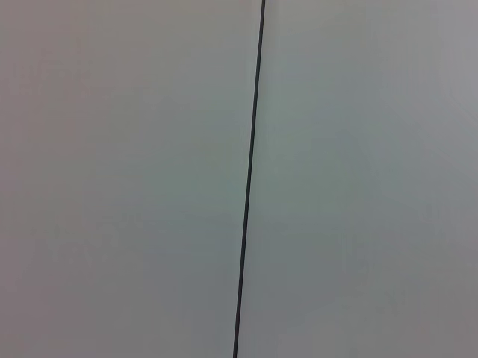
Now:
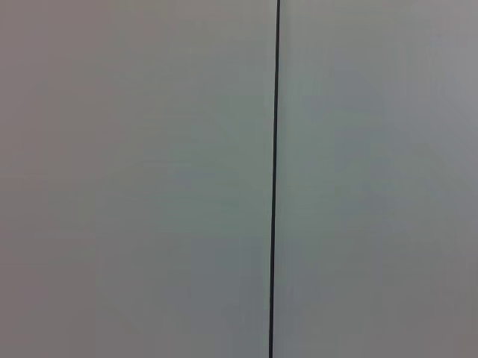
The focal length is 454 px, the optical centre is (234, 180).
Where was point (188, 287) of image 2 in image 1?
[152, 264]
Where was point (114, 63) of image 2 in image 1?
[85, 21]
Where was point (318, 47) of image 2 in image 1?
[305, 20]
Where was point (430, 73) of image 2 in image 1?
[419, 55]
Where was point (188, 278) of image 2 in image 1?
[153, 254]
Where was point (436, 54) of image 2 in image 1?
[426, 35]
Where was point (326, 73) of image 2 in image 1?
[312, 48]
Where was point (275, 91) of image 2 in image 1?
[257, 63]
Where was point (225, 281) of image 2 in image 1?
[193, 259]
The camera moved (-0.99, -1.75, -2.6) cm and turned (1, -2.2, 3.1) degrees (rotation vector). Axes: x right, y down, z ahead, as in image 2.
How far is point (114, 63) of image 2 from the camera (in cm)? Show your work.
Match in image 1: (85, 21)
Lens distortion: small
With the camera's turn undone = (85, 21) rotated by (-1, 2.2, -3.1) degrees = (97, 39)
Shift in y = 39 - 63 = -24 px
Pixels from centre = 39 - 180 = -141 px
Depth = (focal length * move down - pixels from centre * move ahead) / shift = (454 * (-1.75) - (-141) * (-2.6)) / (-24) = (-794.5 - 366.6) / (-24) = -1161.1 / (-24) = 48.4 cm
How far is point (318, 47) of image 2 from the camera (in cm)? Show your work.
Match in image 1: (305, 20)
Lens distortion: small
With the camera's turn undone = (305, 20) rotated by (-1, 2.2, -3.1) degrees = (314, 24)
Shift in y = 24 - 47 = -23 px
Pixels from centre = 24 - 180 = -156 px
Depth = (focal length * move down - pixels from centre * move ahead) / shift = (454 * (-1.75) - (-156) * (-2.6)) / (-23) = (-794.5 - 405.6) / (-23) = -1200.1 / (-23) = 52.2 cm
